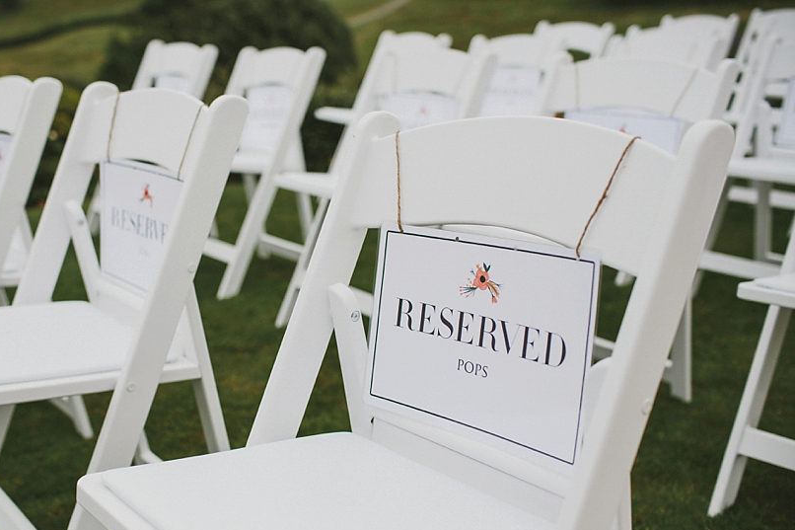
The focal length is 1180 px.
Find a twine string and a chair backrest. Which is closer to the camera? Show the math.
Twine string: pixel (604, 194), depth: about 138.0 cm
Chair backrest: pixel (116, 144), depth: about 205.2 cm
Depths: 138.0 < 205.2
Answer: twine string
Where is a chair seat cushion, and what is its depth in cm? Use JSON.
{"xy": [18, 342], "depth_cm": 193.9}
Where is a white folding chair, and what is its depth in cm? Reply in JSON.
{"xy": [96, 323], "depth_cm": 206.8}
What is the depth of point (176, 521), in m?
1.393
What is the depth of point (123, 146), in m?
2.033
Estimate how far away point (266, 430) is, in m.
1.622
